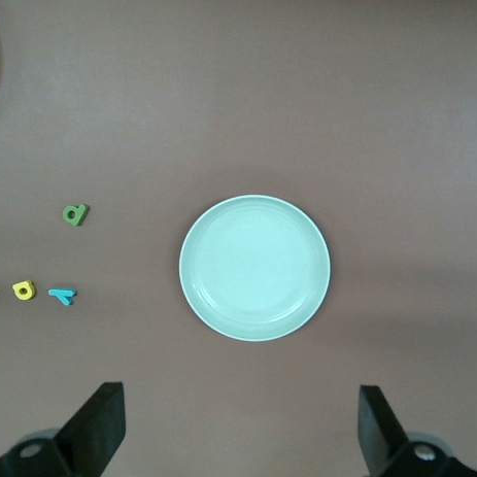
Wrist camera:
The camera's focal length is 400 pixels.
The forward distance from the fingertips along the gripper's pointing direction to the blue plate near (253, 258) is 38.1 cm.
